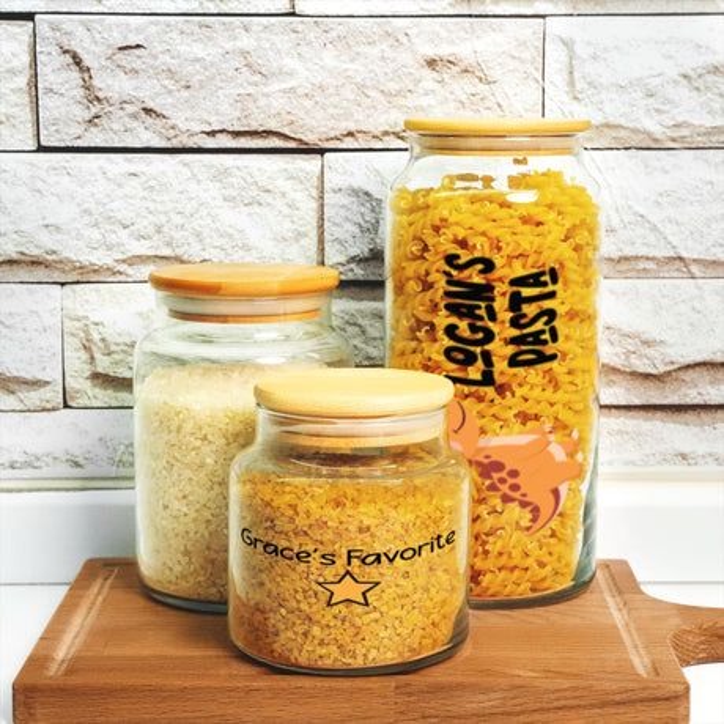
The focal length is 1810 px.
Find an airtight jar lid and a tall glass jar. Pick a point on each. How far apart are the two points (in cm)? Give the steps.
Airtight jar lid: pixel (354, 392), depth ≈ 89.5 cm
Tall glass jar: pixel (504, 337), depth ≈ 96.6 cm
Offset in the image plane ≈ 8.4 cm
Depth offset = 96.6 - 89.5 = 7.1 cm
Distance = sqrt(offset in the image plane^2 + depth offset^2) = sqrt(8.4^2 + 7.1^2) = 11.0 cm
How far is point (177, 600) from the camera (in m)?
1.015
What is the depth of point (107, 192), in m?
1.089
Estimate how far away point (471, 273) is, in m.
0.961
